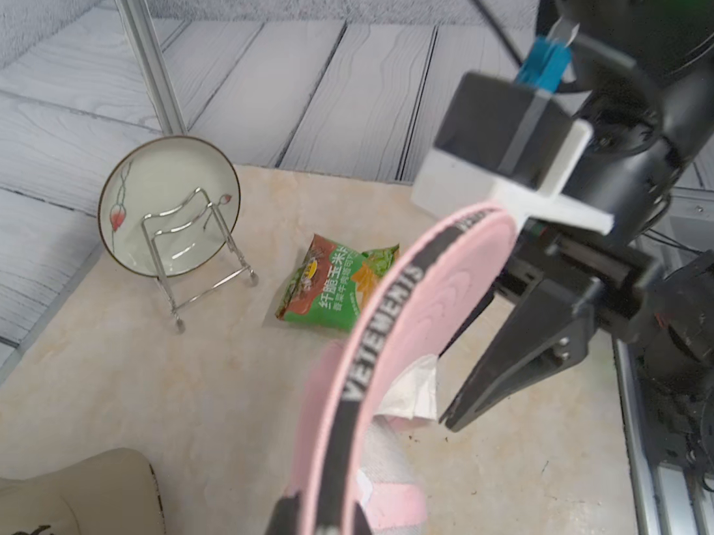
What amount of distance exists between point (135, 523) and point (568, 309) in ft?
1.281

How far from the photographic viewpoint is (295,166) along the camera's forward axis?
76.1 centimetres

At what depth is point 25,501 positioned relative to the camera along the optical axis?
1.162 ft

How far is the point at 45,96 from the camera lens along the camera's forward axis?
1.721 feet

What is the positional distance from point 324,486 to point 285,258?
21.49 inches

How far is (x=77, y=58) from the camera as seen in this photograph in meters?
0.562

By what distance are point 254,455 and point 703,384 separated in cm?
43.3

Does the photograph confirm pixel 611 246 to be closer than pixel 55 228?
Yes

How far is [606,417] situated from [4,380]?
673mm

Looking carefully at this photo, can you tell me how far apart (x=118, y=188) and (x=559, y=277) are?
0.441 meters

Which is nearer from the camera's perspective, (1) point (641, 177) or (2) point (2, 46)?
(1) point (641, 177)

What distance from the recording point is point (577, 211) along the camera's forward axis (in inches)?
6.92

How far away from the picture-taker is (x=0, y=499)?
34.7cm

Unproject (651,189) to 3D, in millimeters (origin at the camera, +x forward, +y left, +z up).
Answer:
(214, -129, 33)

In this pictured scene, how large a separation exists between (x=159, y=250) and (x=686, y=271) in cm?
53.3

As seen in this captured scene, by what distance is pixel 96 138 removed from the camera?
23.74 inches

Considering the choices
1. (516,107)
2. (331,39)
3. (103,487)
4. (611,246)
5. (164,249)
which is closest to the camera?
(516,107)

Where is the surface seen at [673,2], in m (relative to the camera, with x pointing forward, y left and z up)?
(0.167, -0.109, 0.087)

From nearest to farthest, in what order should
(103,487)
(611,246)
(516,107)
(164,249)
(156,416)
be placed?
(516,107)
(611,246)
(103,487)
(156,416)
(164,249)

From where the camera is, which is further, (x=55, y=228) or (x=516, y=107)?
(x=55, y=228)

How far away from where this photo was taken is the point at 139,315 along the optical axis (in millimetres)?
538

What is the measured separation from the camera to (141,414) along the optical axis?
0.458 metres

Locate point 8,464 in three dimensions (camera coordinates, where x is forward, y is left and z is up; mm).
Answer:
(420, 368, -195)
